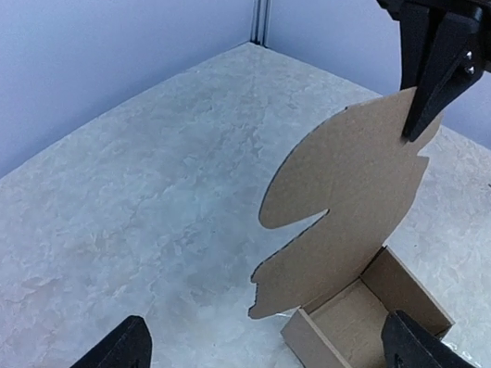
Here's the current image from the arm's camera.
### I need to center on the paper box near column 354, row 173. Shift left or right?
Right

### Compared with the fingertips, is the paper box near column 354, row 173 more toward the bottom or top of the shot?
Top

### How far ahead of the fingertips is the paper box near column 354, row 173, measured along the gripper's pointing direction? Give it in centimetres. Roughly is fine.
Approx. 9cm

